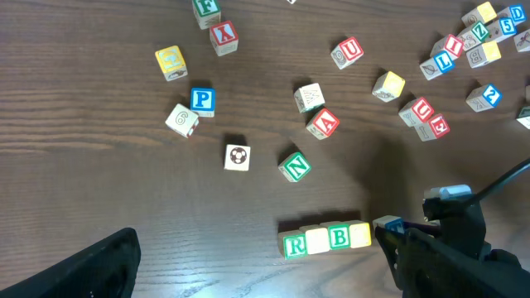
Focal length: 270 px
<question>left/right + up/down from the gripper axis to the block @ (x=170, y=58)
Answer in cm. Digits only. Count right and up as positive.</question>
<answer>[-12.2, +2.6]</answer>
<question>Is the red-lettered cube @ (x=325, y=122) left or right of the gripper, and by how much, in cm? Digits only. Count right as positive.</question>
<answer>+7.9</answer>
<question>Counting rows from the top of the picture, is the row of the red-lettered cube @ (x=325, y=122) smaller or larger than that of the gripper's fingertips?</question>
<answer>smaller</answer>
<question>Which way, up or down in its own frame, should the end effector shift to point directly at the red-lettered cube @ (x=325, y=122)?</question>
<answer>down</answer>
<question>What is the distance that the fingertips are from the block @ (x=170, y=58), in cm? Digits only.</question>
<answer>31.0</answer>
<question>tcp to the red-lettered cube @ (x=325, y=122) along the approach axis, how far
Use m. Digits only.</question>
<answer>0.275</answer>
